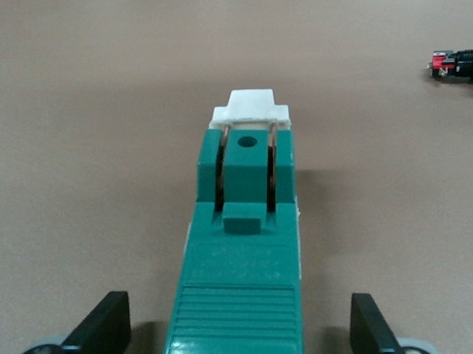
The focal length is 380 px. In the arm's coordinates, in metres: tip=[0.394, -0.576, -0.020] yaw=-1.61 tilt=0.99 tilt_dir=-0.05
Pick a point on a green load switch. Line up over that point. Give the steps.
Green load switch: at (241, 276)
Going straight down, the gripper lands at: (240, 316)
Error right in the picture ≈ 0.002 m
Error up in the picture ≈ -0.009 m (measured parallel to the ground, though from here the point appears above the landing spot)
Picture right, in the arm's axes = (cos(yaw), sin(yaw)) = (cos(-1.61), sin(-1.61)) = (-0.039, -0.999)
Picture up, in the arm's axes = (-sin(yaw), cos(yaw)) = (0.999, -0.039)
Move = error right × picture right + error up × picture up = 0.002 × (-0.039, -0.999) + (-0.009) × (0.999, -0.039) = (-0.009, -0.002) m
Target = tip + move = (0.394, -0.576) + (-0.009, -0.002) = (0.385, -0.578) m
Distance to move = √((-0.009)² + (-0.002)²) = 0.009 m
Lined up already (within 0.02 m)? 0.009 < 0.02, so yes
